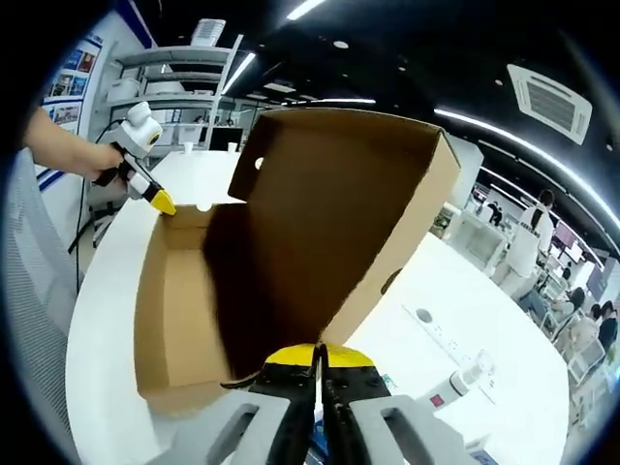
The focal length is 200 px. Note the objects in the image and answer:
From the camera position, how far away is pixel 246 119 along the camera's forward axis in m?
5.256

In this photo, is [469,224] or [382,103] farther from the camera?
[382,103]

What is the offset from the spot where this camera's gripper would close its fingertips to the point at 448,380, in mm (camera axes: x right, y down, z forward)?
(118, 78, 18)

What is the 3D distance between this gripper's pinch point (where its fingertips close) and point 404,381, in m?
0.185

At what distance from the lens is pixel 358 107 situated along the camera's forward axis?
15.598 ft

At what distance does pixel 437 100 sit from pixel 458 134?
1.736 meters

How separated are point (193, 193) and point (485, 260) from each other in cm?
185.2

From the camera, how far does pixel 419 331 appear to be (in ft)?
1.017

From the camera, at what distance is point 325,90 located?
4318mm

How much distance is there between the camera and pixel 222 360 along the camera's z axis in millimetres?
187

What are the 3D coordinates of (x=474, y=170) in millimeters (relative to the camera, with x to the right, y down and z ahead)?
(3950, -2029, 3882)

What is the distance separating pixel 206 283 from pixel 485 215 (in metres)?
5.404

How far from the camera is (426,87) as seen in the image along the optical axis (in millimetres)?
2393

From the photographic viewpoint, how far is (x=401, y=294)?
0.391m

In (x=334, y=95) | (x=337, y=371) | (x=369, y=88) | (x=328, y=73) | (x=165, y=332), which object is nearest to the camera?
(x=337, y=371)

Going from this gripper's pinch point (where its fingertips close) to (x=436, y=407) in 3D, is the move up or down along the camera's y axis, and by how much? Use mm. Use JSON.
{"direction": "down", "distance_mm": 115}

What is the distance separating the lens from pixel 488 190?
4.317 metres

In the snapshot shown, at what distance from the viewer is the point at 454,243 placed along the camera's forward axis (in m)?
1.503

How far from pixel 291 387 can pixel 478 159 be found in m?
5.992

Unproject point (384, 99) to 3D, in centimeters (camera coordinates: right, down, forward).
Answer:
(150.7, -354.4, 372.8)

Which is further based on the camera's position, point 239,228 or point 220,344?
point 239,228

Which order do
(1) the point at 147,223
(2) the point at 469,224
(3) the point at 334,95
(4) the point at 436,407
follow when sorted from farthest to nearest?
(3) the point at 334,95
(2) the point at 469,224
(1) the point at 147,223
(4) the point at 436,407

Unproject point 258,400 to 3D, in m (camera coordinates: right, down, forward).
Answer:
(-0.021, 0.050, 0.052)

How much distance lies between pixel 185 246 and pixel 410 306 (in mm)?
434

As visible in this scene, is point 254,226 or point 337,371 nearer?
point 337,371

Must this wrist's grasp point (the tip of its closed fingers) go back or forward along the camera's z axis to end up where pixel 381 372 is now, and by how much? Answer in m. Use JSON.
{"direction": "forward", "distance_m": 0.100}

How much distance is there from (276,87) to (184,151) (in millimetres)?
5166
